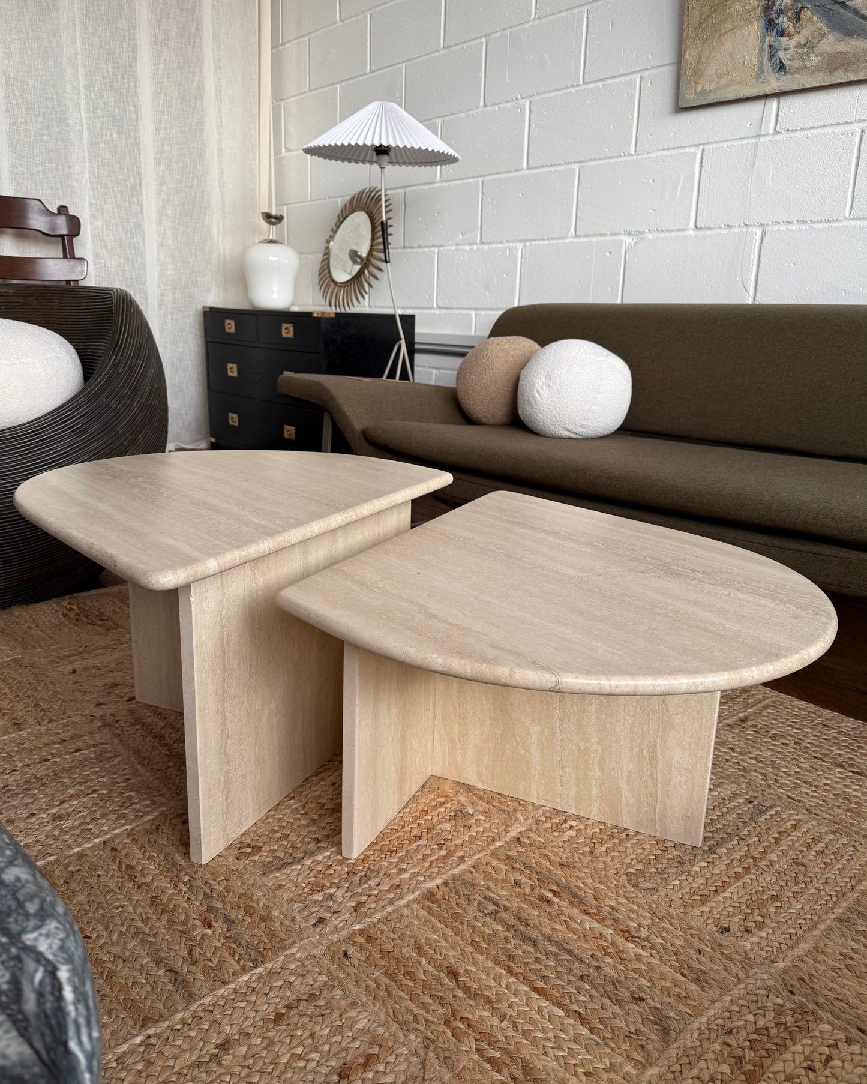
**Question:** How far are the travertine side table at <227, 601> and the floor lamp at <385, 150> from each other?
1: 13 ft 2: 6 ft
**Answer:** 2: 6 ft

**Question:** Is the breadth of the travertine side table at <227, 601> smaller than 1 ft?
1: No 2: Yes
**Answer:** 1: No

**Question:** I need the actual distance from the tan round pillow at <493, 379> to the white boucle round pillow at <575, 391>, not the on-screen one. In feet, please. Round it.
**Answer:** 1 ft

